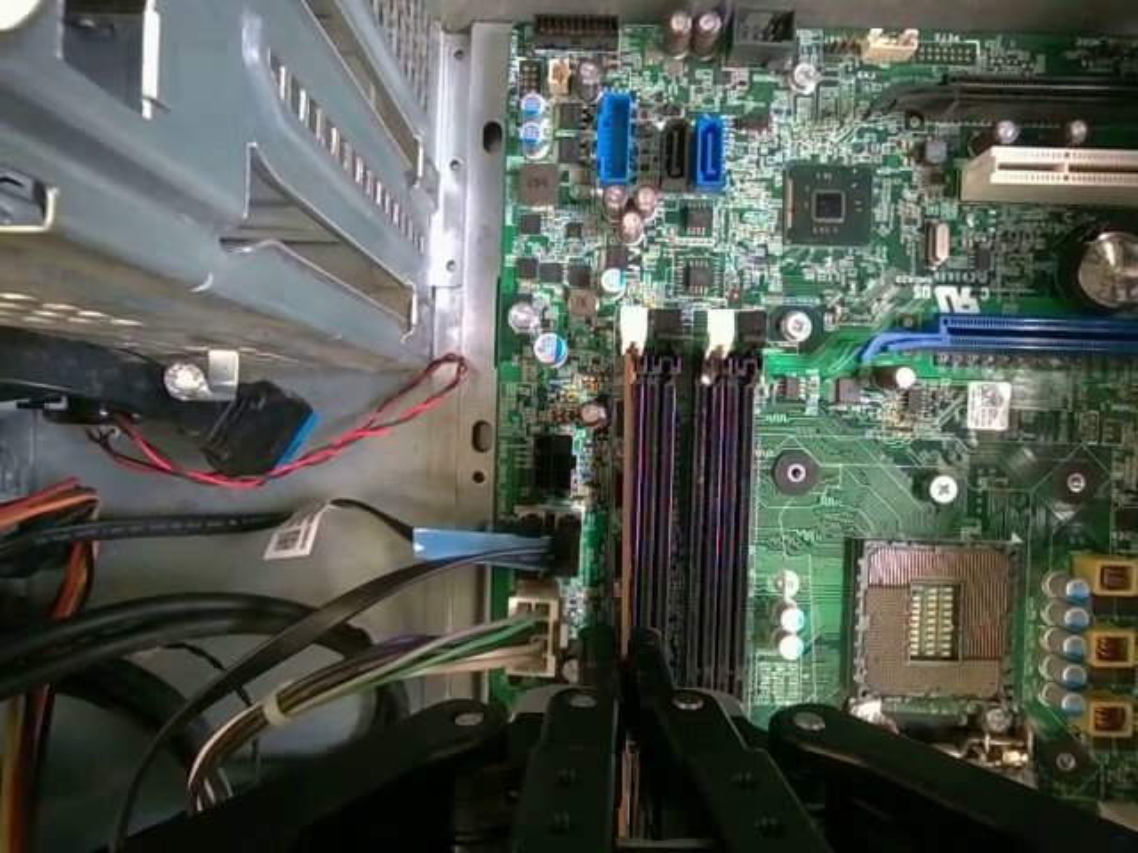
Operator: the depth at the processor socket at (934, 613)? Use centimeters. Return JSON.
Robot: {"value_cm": 18.6}
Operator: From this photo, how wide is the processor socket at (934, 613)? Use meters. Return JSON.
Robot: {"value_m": 0.043}
